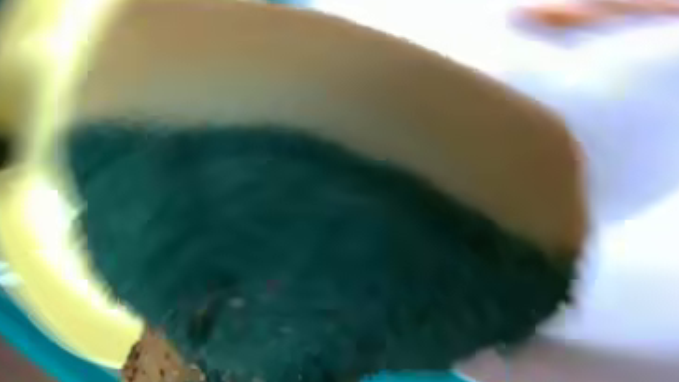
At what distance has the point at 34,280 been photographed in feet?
1.00

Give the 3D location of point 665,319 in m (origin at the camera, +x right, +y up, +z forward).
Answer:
(0.091, -0.036, 0.183)

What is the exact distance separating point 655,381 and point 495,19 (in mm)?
117

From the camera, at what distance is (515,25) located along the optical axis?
196mm

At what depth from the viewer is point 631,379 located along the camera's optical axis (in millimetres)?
188

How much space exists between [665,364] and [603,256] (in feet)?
0.11

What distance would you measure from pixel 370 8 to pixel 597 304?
121 millimetres

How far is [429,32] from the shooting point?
0.21 metres

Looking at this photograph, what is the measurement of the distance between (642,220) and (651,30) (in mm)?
53

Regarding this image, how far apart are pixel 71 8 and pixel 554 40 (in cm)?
22.1

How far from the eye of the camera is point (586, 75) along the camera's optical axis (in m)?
0.19

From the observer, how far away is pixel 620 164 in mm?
186

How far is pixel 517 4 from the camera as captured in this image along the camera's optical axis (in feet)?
0.64

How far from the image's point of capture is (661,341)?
0.603 ft

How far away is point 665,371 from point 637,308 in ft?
0.06

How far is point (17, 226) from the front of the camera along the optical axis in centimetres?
31.0

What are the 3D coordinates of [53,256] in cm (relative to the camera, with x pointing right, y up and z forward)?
(-15.0, -3.4, 30.0)

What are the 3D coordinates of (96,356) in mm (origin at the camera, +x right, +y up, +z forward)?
(-121, -83, 287)
